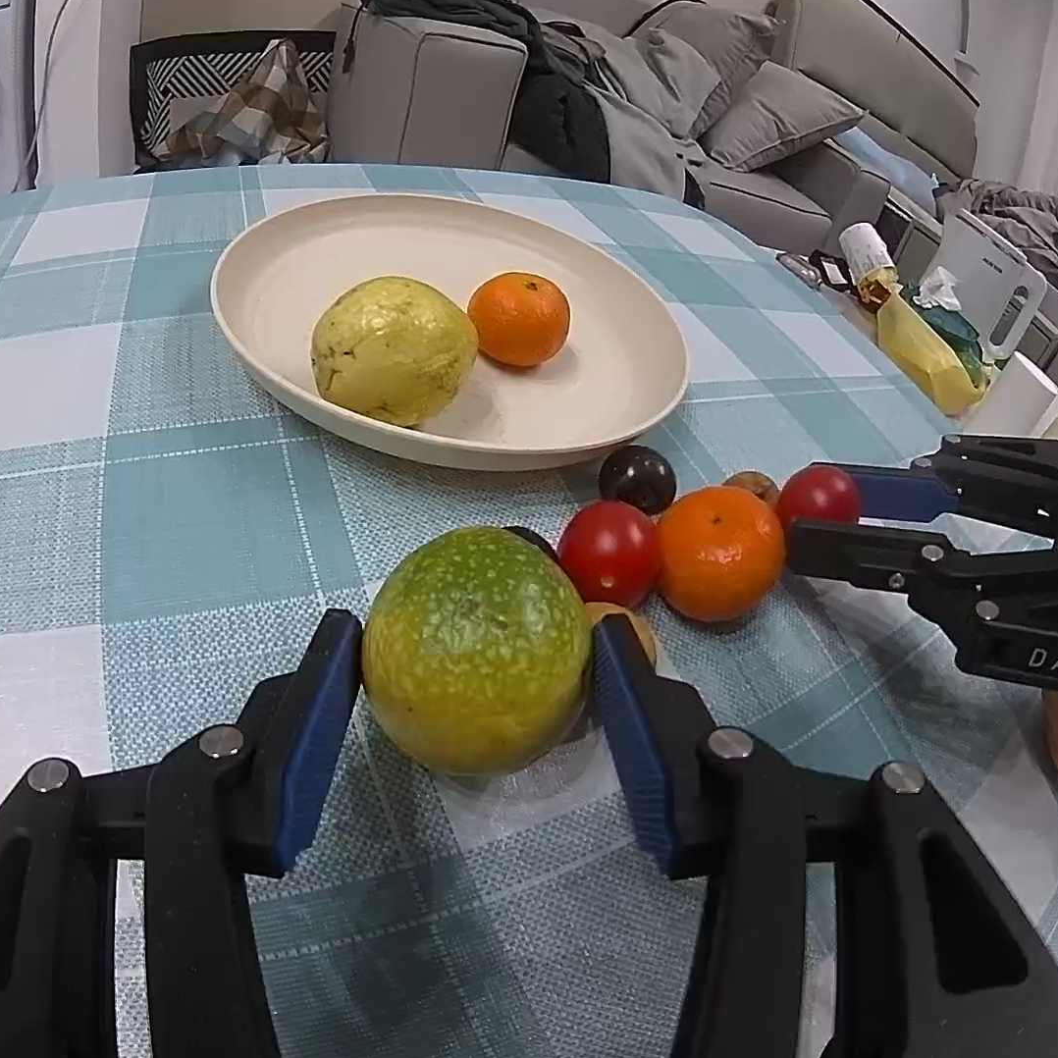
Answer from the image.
What's the camera's distance to the yellow fruit at column 392, row 348? I need it in cm. A rough figure will do. Answer in a sentence. It's roughly 17 cm from the lens.
What's the camera's distance to the grey sofa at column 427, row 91? I need it in cm. A rough figure will do. Answer in a sentence. It's roughly 78 cm from the lens.
What's the camera's distance to the small orange? I need it in cm. A rough figure will do. Answer in a sentence. It's roughly 22 cm from the lens.
What's the camera's distance to the red tomato? I need it in cm. A rough figure will do. Answer in a sentence. It's roughly 17 cm from the lens.
What's the camera's distance to the cream plate? I need it in cm. A rough figure will do. Answer in a sentence. It's roughly 29 cm from the lens.
What's the camera's distance to the green-yellow fruit at column 478, row 661? I need it in cm. A rough figure will do. Answer in a sentence. It's roughly 10 cm from the lens.
check: width of the green-yellow fruit at column 478, row 661 < 3 cm? No
Estimate the real-world distance between the small orange at column 520, row 317 and the cream plate at column 591, row 315. I need it in cm. A rough figure will do. Tell me briefly. ~8 cm
